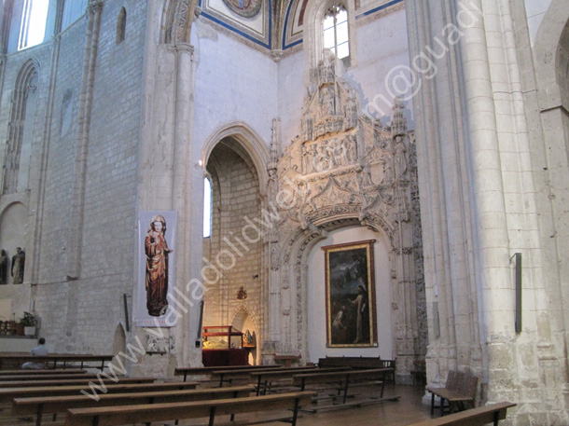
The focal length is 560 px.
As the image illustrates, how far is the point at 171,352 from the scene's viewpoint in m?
13.6

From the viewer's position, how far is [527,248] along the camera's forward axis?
25.4 ft

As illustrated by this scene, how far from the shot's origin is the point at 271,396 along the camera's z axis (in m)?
6.10

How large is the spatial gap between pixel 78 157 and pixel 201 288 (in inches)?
249

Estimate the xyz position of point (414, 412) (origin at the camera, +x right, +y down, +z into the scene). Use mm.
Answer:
(1929, 2959, 8336)

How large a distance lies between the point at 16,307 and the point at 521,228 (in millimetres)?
16783

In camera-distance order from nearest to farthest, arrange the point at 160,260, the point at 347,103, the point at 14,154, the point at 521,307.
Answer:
the point at 521,307
the point at 160,260
the point at 347,103
the point at 14,154

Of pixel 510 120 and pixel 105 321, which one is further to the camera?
pixel 105 321

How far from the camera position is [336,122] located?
656 inches

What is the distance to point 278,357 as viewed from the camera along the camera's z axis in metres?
15.8

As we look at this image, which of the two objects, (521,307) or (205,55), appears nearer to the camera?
(521,307)

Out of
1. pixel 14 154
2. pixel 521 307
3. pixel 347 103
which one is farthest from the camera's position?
pixel 14 154

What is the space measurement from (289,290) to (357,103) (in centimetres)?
592

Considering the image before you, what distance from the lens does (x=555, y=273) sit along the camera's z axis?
779 centimetres

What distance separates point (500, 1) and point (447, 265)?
162 inches

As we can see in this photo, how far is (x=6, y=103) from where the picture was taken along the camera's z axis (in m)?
21.9

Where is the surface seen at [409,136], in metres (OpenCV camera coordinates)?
(3.36, -2.05, 15.08)

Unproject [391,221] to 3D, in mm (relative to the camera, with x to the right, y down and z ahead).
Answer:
(2877, 226, 15148)

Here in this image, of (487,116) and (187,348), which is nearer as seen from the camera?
(487,116)

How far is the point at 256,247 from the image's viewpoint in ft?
61.3

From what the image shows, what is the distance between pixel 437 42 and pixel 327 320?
9.57 meters

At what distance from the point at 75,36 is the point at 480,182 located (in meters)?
16.5

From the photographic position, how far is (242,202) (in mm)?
19469
